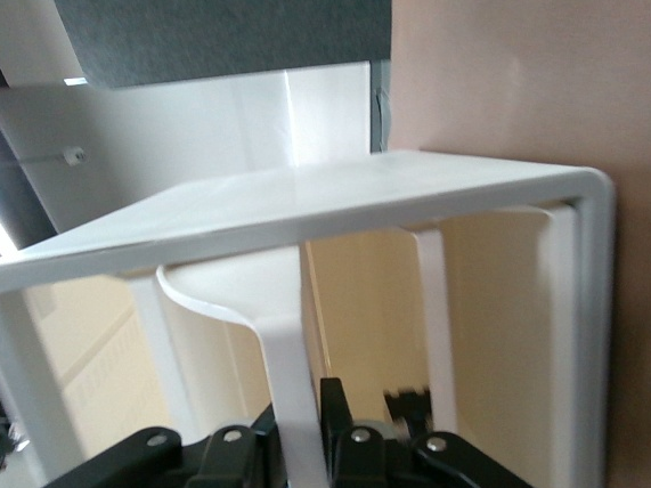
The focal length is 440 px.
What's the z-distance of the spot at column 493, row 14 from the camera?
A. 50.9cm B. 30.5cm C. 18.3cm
B
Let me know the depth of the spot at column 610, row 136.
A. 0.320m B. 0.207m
B
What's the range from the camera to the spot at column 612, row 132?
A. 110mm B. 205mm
B
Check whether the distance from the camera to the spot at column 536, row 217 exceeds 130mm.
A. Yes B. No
A
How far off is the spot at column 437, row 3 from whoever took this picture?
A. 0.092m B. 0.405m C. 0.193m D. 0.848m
B
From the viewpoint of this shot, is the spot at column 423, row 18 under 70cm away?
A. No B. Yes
B
